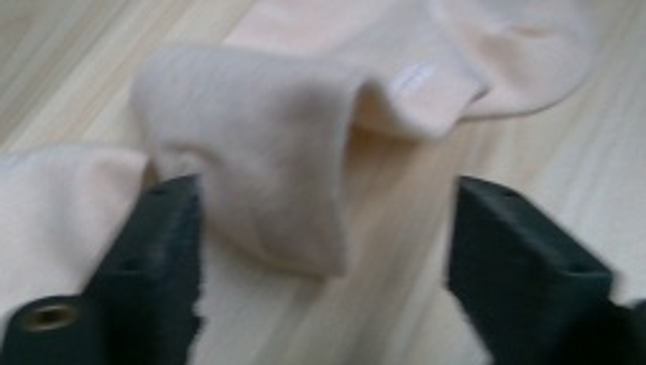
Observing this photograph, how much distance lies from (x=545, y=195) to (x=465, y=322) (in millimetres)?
42

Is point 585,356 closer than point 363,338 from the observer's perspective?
Yes

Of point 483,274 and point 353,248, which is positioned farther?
point 353,248

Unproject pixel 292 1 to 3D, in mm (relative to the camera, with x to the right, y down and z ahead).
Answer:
(-11, -60, 184)

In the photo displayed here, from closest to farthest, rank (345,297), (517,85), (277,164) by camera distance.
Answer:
1. (277,164)
2. (345,297)
3. (517,85)

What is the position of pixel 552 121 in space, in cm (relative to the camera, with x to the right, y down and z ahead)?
(6.4, -1.7, 16.2)

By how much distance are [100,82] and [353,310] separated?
104 mm

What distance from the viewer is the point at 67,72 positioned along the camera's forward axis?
6.72 inches

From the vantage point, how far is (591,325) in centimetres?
7.2

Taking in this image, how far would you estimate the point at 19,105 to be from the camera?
0.17m

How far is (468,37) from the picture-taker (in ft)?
0.58

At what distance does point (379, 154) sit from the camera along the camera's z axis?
15.7 centimetres

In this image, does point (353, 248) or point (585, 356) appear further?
point (353, 248)

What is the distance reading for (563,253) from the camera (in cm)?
7.5

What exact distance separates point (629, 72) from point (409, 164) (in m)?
0.07

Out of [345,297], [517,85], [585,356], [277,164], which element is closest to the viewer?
[585,356]

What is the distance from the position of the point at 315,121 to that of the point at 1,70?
12.2 centimetres

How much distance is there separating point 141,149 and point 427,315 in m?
0.09

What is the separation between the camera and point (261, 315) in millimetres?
136

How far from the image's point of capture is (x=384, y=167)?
155 millimetres

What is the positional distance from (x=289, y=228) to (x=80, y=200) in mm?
53

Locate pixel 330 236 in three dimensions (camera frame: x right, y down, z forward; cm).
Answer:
(0.1, 1.1, 11.9)

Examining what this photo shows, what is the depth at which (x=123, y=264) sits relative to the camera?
0.07 m
